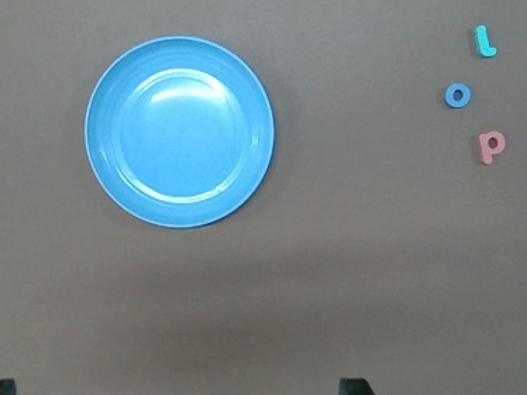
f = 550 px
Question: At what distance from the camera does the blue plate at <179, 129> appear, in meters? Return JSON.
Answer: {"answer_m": 0.582}

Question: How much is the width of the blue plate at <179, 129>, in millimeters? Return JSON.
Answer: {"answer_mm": 198}

